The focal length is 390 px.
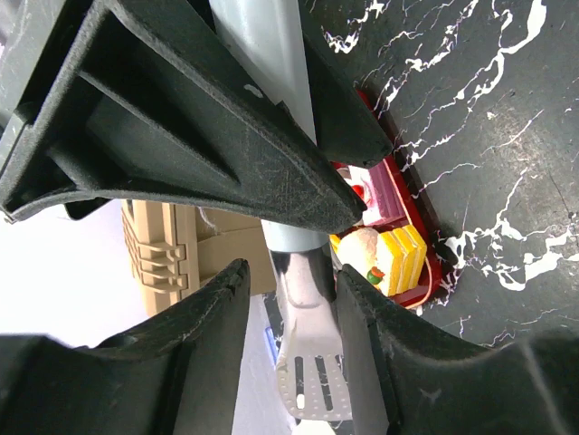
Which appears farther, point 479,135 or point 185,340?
point 479,135

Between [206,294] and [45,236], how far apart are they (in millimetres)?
683

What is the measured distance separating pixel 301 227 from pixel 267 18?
0.181 ft

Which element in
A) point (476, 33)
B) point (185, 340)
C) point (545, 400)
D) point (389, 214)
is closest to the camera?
point (545, 400)

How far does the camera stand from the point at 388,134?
38.5 centimetres

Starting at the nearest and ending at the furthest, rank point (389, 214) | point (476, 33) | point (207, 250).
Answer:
point (476, 33) < point (389, 214) < point (207, 250)

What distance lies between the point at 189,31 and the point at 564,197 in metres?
0.257

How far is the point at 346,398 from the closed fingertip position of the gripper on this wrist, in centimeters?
5.5

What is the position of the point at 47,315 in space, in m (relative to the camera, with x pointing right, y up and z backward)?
(-0.387, -0.157, -0.628)

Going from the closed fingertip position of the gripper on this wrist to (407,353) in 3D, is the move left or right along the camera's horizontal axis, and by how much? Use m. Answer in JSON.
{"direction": "right", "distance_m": 0.018}

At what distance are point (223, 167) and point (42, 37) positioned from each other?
0.056 meters

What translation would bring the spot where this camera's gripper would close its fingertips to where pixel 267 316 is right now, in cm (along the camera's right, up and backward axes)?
(-4.2, -16.7, -58.5)

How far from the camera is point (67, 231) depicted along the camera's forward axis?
68.1cm

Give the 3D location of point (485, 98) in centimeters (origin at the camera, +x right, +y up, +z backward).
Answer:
(14.7, 8.9, -29.0)

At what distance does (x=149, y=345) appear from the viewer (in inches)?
2.78

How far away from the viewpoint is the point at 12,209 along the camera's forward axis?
0.136 m

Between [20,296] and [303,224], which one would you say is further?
[20,296]

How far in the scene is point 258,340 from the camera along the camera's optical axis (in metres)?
0.727

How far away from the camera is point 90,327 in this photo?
64.3cm

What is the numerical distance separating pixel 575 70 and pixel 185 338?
10.87 inches

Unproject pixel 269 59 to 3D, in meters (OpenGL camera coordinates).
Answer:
(-0.005, 0.040, -0.100)

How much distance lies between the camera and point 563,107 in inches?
9.54

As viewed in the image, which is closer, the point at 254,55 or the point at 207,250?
the point at 254,55

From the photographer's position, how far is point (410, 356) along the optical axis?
0.201 ft

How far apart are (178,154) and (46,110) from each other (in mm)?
35

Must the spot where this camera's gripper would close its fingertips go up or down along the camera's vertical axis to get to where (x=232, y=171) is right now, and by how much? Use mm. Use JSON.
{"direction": "up", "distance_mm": 32}

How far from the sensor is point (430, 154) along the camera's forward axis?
0.343m
